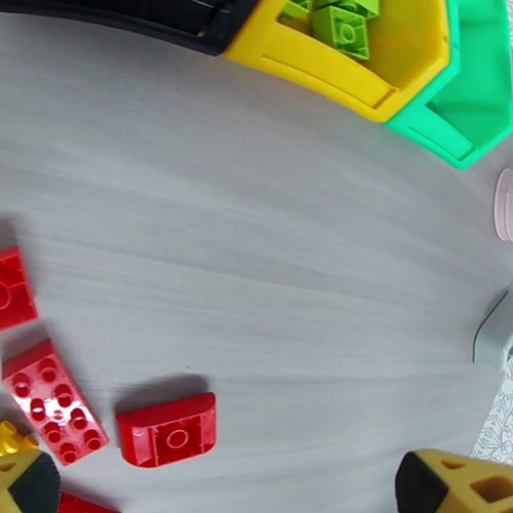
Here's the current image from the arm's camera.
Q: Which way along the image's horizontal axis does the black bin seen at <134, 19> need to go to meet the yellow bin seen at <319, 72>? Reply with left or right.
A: right
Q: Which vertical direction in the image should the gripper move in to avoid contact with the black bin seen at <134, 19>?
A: down
